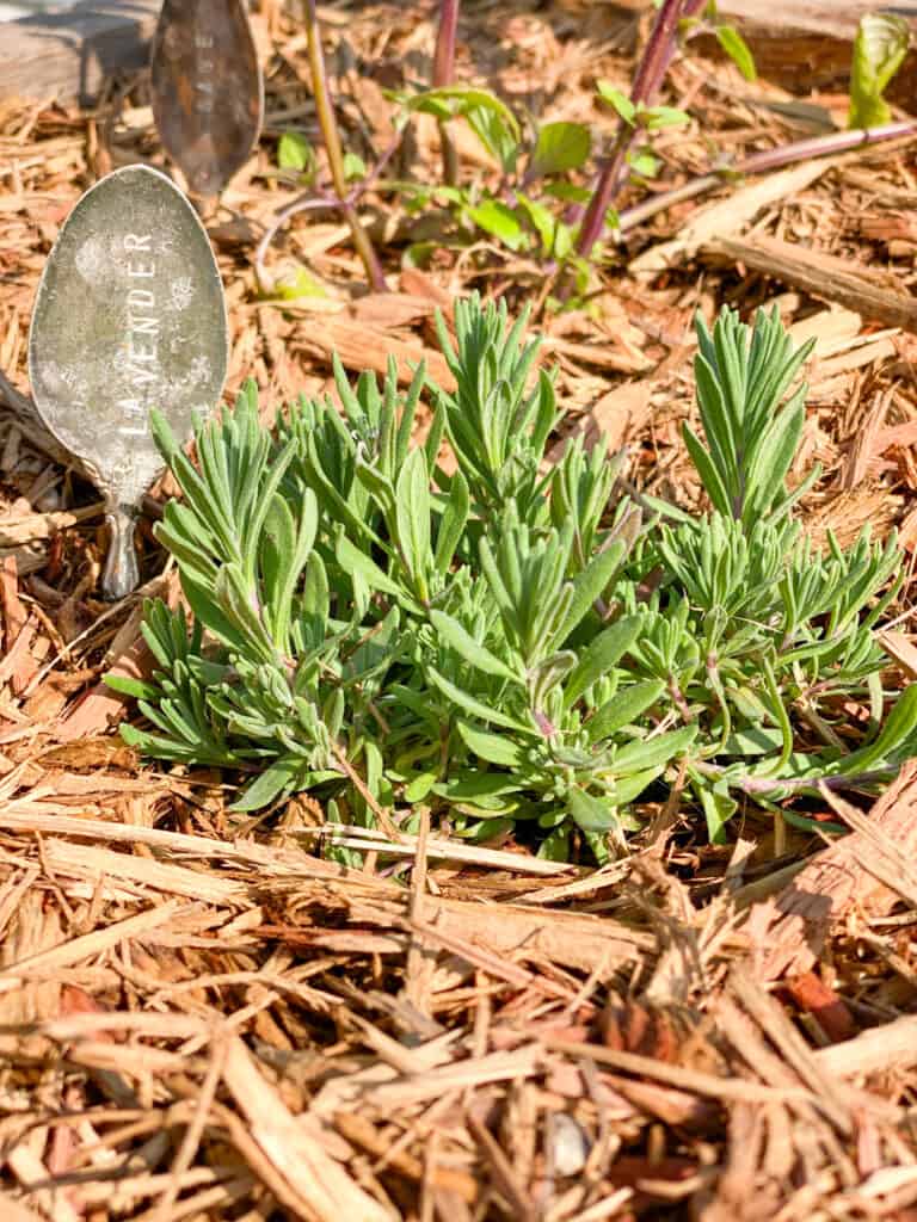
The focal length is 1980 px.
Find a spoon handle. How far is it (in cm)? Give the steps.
Pixel: (119, 553)
Endpoints: (116, 600), (121, 505)
Apparent span = √((121 − 116)² + (600 − 505)²) = 95 px
Physical span ≈ 2.1 cm
Depth = focal length × physical span / apparent span = 1980 × 2.1 / 95 = 43.8 cm
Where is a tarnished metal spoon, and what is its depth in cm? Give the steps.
Pixel: (128, 341)
Endpoints: (112, 598), (139, 165)
Apparent span = √((139 − 112)² + (598 − 165)²) = 434 px
Physical span ≈ 9.5 cm
Depth = focal length × physical span / apparent span = 1980 × 9.5 / 434 = 43.3 cm
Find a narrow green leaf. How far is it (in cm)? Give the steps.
Pixel: (469, 647)
Endpoints: (429, 613), (517, 682)
Apparent span = √((517 − 429)² + (682 − 613)²) = 112 px
Physical span ≈ 2.0 cm
Depth = focal length × physical span / apparent span = 1980 × 2.0 / 112 = 35.4 cm
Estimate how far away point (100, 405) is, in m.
0.437
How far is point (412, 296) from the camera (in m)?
0.536
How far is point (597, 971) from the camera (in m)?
0.349
